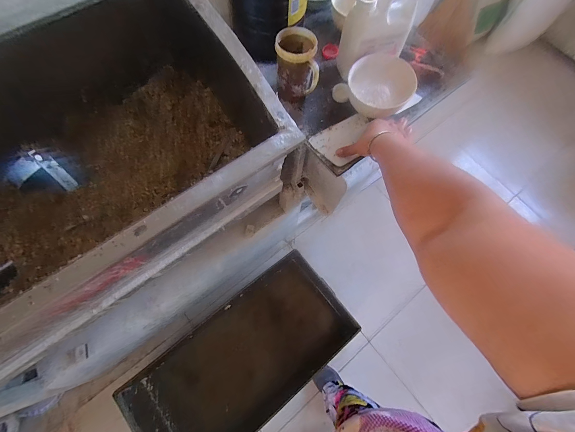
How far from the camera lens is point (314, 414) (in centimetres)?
108.5

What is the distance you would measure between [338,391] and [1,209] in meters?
1.23

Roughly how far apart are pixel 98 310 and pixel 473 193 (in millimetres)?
690

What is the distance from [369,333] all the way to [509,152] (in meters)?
1.66

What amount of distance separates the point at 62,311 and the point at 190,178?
35.6 cm

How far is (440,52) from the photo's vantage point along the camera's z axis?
1956 mm

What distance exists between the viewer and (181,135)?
636 millimetres

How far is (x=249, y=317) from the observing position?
1.23m

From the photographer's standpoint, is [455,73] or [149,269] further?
[455,73]

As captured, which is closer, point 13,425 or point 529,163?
point 13,425

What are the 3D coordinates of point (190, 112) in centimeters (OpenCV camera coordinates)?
(-24.2, -25.8, 64.4)

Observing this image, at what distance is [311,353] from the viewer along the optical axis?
122.7cm

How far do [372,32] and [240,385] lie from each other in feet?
4.43

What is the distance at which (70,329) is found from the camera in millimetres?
542

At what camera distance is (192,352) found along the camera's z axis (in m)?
1.10

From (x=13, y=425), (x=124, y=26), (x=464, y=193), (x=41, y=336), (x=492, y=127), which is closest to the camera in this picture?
(x=464, y=193)

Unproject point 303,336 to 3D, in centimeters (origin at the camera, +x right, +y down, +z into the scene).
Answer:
(7.8, 57.9, 124.1)

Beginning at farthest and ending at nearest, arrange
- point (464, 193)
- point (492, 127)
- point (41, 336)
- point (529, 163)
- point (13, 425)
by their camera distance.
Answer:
1. point (492, 127)
2. point (529, 163)
3. point (13, 425)
4. point (41, 336)
5. point (464, 193)

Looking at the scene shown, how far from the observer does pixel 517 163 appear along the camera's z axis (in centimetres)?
177.9

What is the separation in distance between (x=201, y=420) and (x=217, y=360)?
8.54 inches

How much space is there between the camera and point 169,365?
1083 millimetres

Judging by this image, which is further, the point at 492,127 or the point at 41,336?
the point at 492,127

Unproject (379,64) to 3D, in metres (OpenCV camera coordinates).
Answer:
(0.208, -0.341, 0.581)
